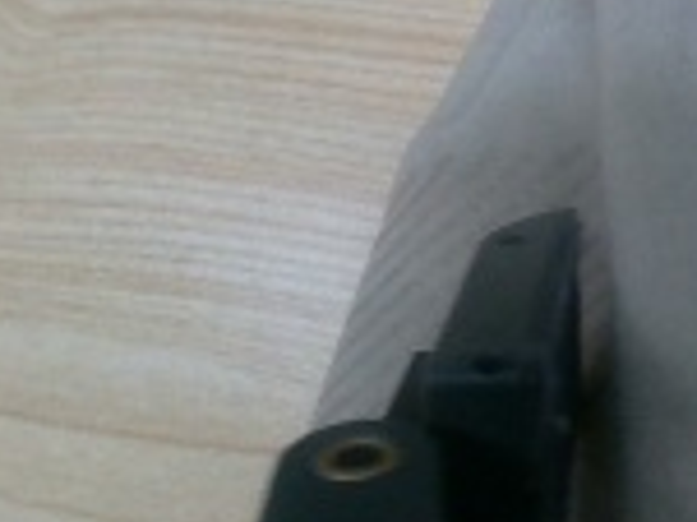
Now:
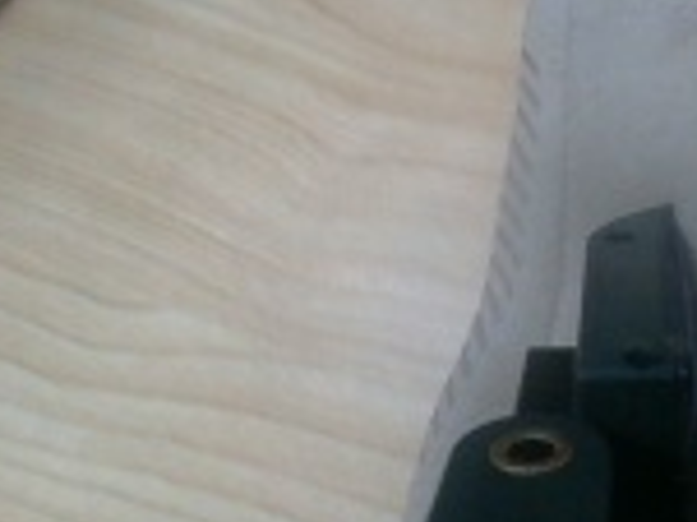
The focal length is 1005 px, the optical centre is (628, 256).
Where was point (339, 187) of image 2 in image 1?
[41, 57]
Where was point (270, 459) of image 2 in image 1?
out of view
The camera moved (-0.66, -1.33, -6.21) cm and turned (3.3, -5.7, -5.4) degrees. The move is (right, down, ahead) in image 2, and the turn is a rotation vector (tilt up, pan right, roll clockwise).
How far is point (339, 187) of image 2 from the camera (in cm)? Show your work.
Match in image 1: (41, 57)
Lens distortion: small
Without the rotation = (41, 57) rotated by (-3.3, 5.7, 5.4) degrees = (190, 78)
Shift in x = 190 − 339 = -149 px
Pixels from centre = 190 − 628 = -438 px
Depth = (focal length × move right − pixels from centre × move ahead) / shift = (1005 × (-0.66) − (-438) × (-6.21)) / (-149) = (-663.3 − 2719.98) / (-149) = -3383.28 / (-149) = 22.7 cm
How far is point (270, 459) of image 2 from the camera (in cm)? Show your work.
Match in image 1: out of view, so can't triangulate
Depth by eye ≈ 18.8 cm
